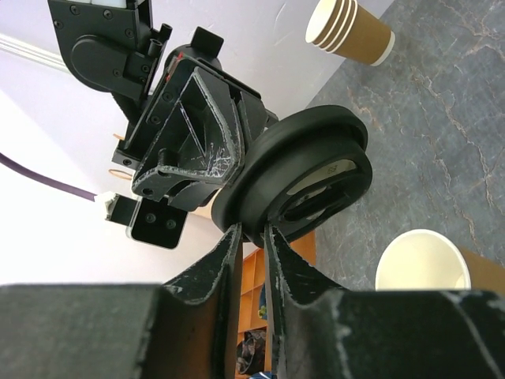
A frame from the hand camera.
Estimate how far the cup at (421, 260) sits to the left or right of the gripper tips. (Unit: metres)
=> Something like 0.135 m to the right.
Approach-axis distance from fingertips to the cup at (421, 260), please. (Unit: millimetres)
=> Close to 34 mm.
